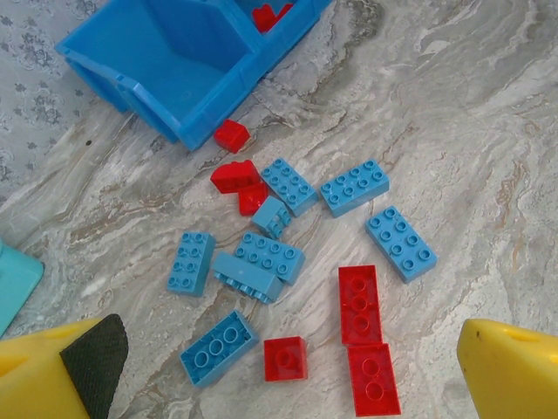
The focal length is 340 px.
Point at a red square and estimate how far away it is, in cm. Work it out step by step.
Position in the image: (285, 353)
Opposite edges: (264, 360), (305, 357)
Apparent span = sqrt((305 - 264)**2 + (360 - 357)**2) = 41 px
Real span ~ 3.4 cm
Distance from the camera = focal length * real span / apparent span = 340 * 3.4 / 41 = 28.2 cm
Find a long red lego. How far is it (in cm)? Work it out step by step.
Position in the image: (361, 323)
Opposite edges: (358, 266), (362, 344)
Apparent span = sqrt((362 - 358)**2 + (344 - 266)**2) = 78 px
Real span ~ 6.3 cm
Distance from the camera = focal length * real span / apparent span = 340 * 6.3 / 78 = 27.5 cm
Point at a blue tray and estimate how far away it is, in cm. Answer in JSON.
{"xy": [177, 61], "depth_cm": 55.7}
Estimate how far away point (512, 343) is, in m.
0.072
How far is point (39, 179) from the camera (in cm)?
51.0
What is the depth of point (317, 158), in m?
0.391
